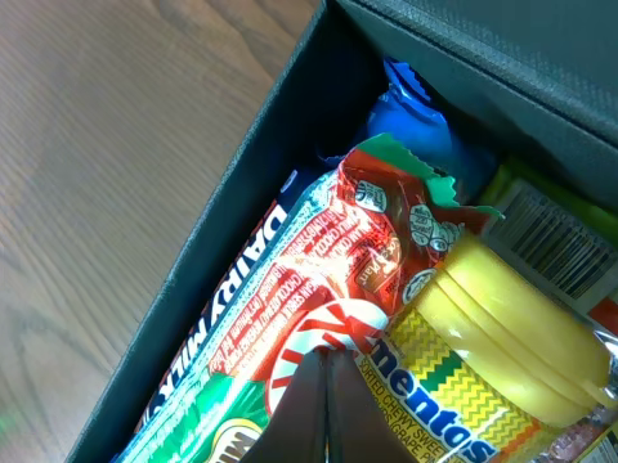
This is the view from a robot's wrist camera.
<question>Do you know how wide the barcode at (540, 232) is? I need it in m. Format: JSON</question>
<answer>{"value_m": 0.018}</answer>
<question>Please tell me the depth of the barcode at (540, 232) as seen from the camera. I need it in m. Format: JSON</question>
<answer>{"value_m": 0.121}</answer>
